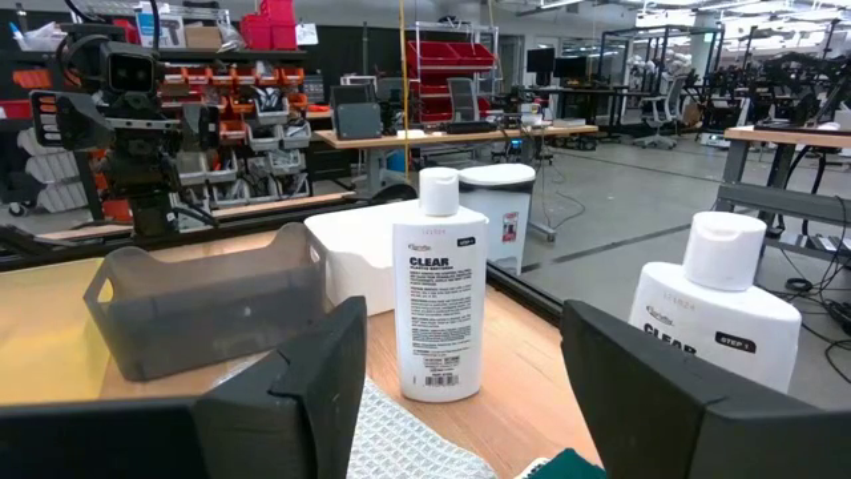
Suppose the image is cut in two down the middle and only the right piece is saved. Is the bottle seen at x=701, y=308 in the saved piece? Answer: yes
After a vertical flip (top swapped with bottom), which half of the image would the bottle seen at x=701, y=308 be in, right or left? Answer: right
